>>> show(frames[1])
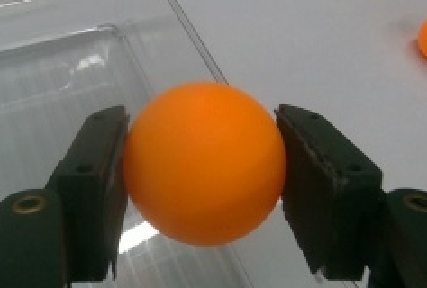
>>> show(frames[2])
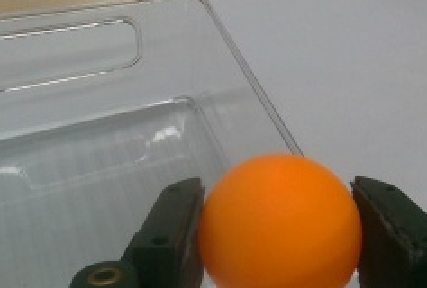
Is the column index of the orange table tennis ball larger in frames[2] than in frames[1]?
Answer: yes
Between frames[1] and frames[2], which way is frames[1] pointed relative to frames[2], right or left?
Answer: right
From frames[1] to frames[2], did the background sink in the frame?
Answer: yes
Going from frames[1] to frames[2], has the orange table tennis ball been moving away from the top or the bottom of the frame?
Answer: the top
